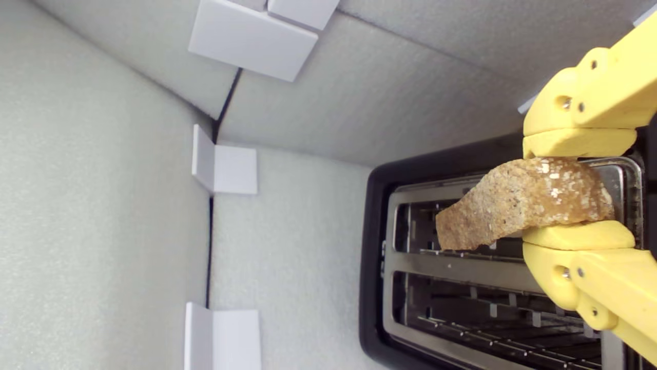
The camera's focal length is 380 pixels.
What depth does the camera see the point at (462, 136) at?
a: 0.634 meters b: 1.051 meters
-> a
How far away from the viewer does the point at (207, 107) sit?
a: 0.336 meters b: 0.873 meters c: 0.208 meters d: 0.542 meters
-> d
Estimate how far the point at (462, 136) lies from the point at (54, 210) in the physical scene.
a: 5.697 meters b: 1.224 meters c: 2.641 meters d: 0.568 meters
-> d
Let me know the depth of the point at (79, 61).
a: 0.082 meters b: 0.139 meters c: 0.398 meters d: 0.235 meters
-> c
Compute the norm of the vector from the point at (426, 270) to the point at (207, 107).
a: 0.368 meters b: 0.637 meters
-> a
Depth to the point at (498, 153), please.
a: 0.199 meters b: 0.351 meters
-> b
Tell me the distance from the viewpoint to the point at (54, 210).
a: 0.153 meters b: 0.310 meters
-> b
